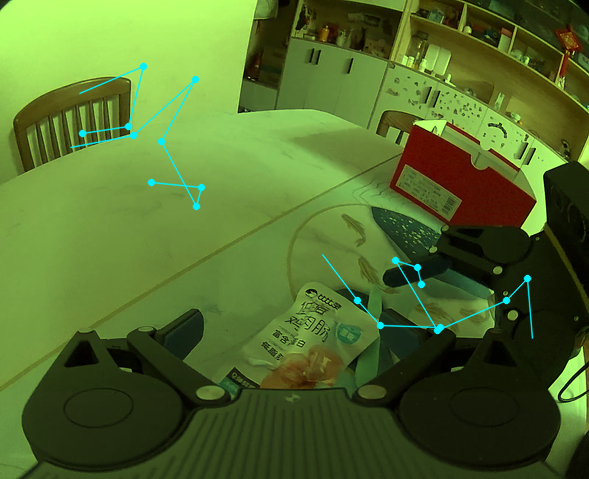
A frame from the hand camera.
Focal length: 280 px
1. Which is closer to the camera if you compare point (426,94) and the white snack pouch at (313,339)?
white snack pouch at (313,339)
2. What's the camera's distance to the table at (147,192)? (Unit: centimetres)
27.0
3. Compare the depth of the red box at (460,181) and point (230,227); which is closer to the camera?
point (230,227)
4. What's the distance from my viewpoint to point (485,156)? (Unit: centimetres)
47.7
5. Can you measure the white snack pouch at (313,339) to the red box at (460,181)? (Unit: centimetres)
30.8
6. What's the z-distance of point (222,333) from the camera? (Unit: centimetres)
17.6
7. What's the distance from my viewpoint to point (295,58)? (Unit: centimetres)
215.1
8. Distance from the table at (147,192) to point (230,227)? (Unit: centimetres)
10.9
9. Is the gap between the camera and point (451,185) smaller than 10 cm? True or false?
False.
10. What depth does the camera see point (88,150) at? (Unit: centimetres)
31.2
